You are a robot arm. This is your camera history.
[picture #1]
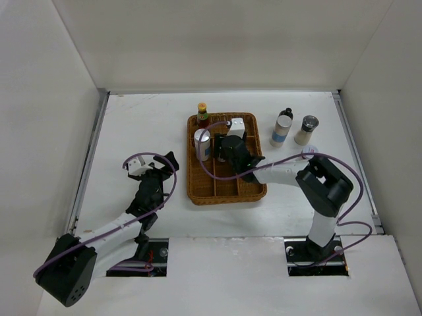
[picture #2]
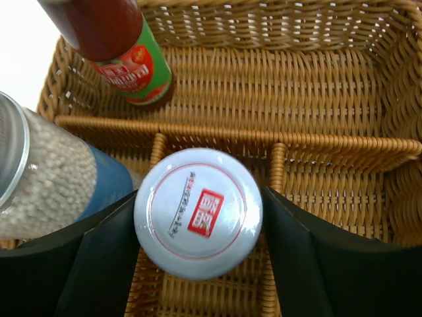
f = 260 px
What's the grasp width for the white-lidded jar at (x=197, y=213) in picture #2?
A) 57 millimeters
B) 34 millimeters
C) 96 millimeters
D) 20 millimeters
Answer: A)
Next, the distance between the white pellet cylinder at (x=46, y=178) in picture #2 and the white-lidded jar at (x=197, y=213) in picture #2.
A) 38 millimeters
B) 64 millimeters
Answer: B)
